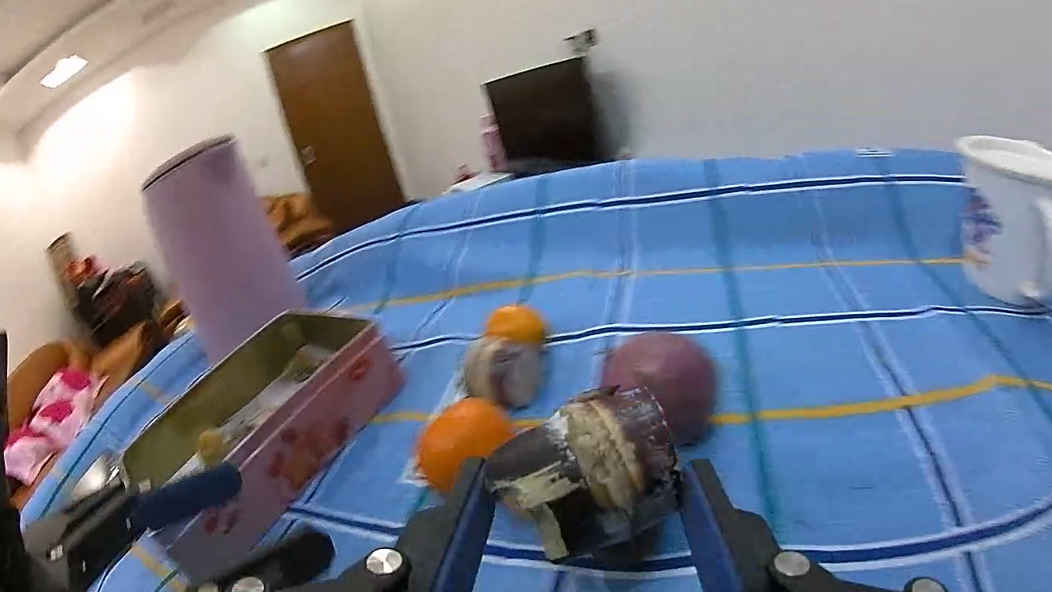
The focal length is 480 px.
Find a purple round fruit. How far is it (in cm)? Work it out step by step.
Pixel: (672, 367)
Endpoints: (623, 344), (712, 412)
Size in the image = sqrt((712 - 623)^2 + (412 - 344)^2) = 112 px
Real size ≈ 4.7 cm
Depth = focal length * real size / size in the image = 480 * 4.7 / 112 = 20.1 cm
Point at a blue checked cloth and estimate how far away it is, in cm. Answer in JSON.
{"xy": [906, 423], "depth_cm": 17.7}
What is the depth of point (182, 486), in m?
0.14
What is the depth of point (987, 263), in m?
0.23
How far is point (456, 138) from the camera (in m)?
2.88
